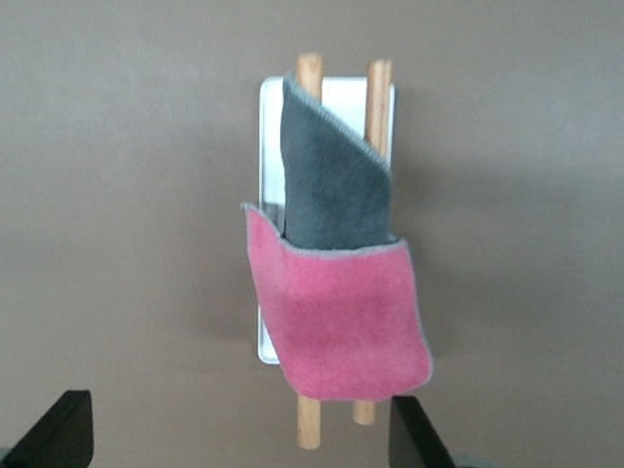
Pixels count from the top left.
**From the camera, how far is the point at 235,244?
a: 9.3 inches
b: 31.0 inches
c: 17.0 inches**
c: 17.0 inches

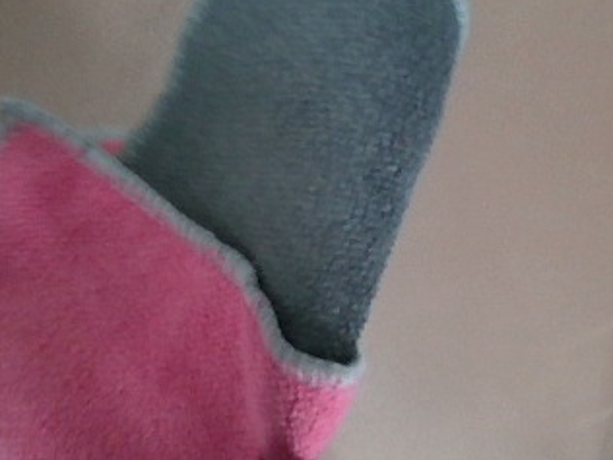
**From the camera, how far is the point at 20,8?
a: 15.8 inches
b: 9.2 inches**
a: 15.8 inches

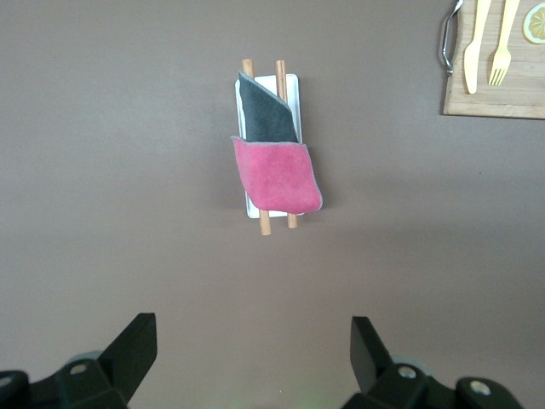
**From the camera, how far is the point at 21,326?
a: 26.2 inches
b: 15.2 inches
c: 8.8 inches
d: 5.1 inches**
a: 26.2 inches

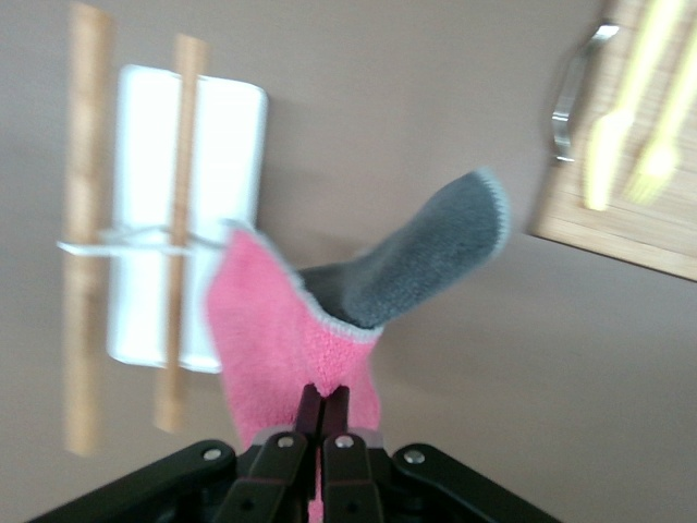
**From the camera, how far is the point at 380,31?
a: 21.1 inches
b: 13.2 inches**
b: 13.2 inches

